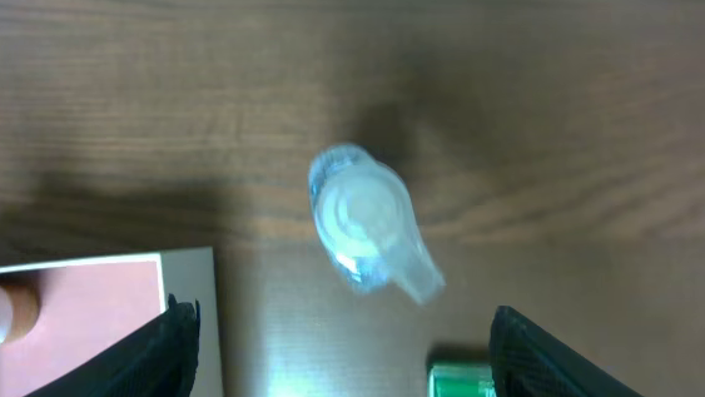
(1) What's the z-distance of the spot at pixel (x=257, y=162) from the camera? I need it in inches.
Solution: approximately 12.7 inches
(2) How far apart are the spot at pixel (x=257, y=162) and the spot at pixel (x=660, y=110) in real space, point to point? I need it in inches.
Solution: approximately 13.0 inches
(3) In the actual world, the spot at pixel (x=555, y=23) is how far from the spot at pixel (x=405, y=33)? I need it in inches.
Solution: approximately 5.0 inches
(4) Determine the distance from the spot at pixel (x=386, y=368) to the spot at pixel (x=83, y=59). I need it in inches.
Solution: approximately 13.8 inches
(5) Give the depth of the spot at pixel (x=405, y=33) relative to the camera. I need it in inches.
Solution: approximately 13.2 inches
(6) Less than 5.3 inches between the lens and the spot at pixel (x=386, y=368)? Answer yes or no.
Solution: no
